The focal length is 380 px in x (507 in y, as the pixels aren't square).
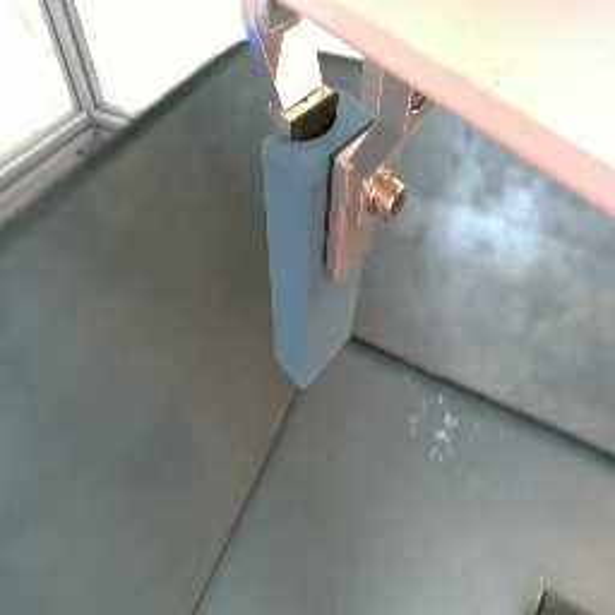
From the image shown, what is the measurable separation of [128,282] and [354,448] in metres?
0.21

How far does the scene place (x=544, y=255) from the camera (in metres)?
0.33

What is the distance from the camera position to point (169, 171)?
0.970 feet

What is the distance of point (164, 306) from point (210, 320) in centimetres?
3.8

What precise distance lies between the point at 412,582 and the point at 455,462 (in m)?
0.09

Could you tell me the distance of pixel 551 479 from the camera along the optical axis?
12.19 inches

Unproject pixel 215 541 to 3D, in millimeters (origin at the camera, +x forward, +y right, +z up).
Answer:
(275, -63, -128)

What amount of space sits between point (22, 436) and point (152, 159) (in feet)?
0.55

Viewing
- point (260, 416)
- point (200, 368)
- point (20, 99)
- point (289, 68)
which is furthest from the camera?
point (20, 99)

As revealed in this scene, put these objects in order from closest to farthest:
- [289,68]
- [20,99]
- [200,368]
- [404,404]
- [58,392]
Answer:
[289,68] < [58,392] < [200,368] < [404,404] < [20,99]

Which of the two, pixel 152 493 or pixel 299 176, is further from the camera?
pixel 152 493

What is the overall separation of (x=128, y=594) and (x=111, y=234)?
176 millimetres

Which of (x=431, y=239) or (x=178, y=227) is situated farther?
(x=431, y=239)

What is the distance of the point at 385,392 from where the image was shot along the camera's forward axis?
35.7 cm

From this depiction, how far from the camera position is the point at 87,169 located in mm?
263

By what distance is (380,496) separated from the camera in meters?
0.31

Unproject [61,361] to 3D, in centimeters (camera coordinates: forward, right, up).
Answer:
(22.8, -14.6, -2.4)

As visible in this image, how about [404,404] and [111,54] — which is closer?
[404,404]

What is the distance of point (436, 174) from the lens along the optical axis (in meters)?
0.36

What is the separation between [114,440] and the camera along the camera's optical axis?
24.0 cm

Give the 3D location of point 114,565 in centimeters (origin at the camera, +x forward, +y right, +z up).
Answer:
(22.9, -11.4, -11.8)

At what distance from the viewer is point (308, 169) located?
0.413 feet

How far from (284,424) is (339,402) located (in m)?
0.05
